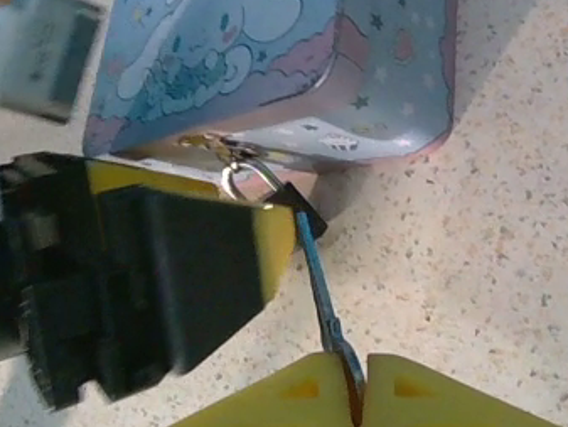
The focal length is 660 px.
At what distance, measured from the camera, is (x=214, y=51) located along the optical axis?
26.8 centimetres

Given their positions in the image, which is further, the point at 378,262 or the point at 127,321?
the point at 378,262

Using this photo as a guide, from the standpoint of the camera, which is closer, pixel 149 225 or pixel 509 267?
pixel 149 225

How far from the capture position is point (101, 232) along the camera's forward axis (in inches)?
8.22

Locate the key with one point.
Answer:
[317, 282]

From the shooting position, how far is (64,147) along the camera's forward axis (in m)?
0.545

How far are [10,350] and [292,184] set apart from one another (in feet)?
0.421

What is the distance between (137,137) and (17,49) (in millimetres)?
88

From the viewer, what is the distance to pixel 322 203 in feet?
1.013

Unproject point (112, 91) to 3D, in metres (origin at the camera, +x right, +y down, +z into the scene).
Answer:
(-0.084, -0.060, 0.328)

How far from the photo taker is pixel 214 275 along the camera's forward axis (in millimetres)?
219

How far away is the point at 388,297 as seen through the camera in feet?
0.879

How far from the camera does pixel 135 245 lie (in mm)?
209

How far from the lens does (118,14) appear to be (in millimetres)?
347

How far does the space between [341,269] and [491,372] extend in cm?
8.4

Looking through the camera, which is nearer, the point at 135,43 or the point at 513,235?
the point at 513,235

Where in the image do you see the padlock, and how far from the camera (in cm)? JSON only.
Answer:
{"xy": [260, 181], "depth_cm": 31.1}

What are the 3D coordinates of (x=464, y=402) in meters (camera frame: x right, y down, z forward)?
(0.021, 0.022, 0.076)

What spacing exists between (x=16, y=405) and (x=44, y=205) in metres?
0.312
